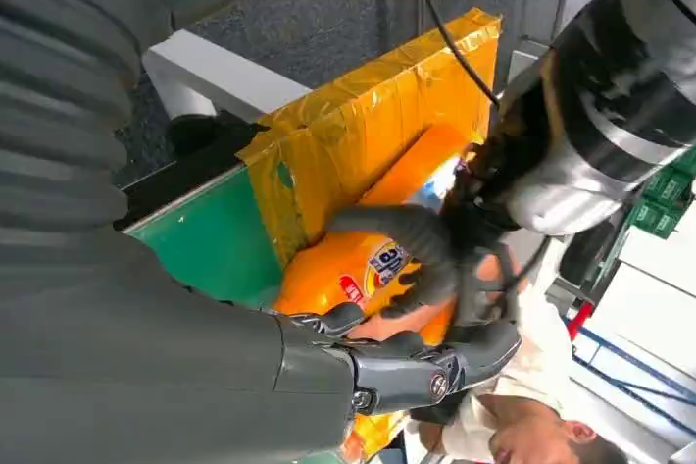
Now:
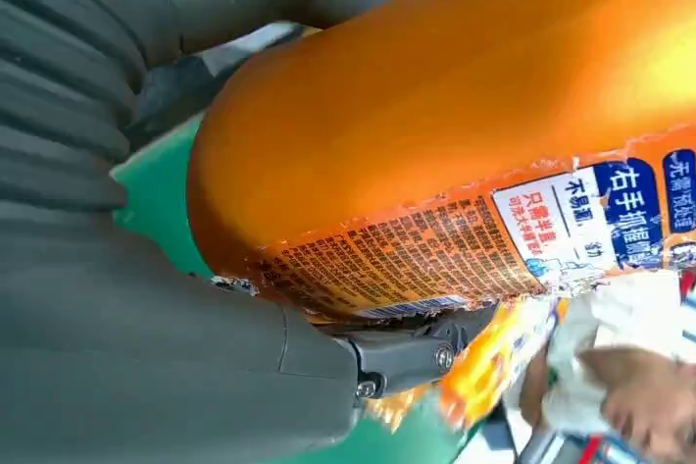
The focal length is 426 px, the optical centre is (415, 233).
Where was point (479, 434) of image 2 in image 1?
[377, 458]
